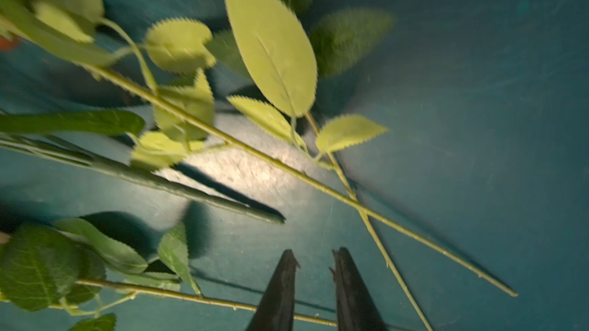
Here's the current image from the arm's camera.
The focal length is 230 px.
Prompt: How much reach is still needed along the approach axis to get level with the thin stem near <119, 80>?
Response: I'd say 0.059 m.

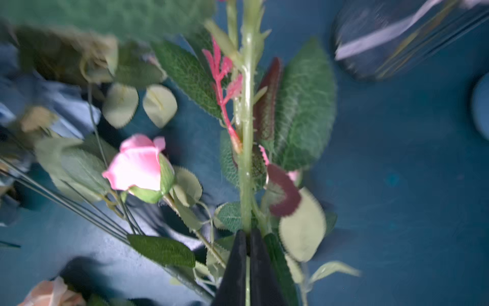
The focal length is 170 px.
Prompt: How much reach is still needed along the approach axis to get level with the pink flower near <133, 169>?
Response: I'd say 0.065 m.

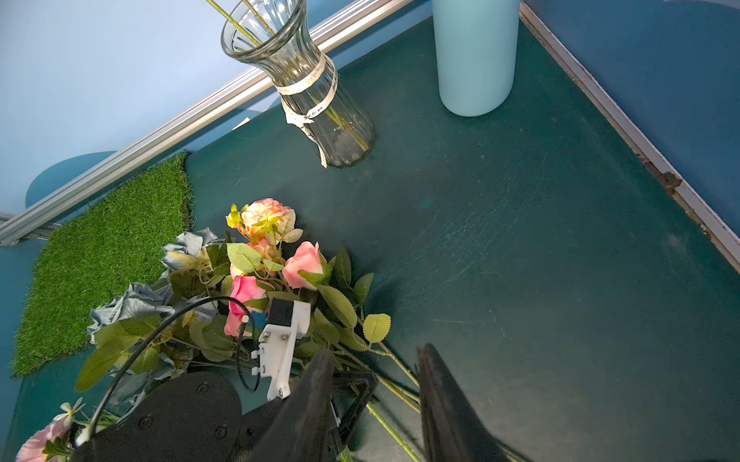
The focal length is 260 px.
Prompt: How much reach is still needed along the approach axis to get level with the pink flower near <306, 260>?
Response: I'd say 0.230 m.

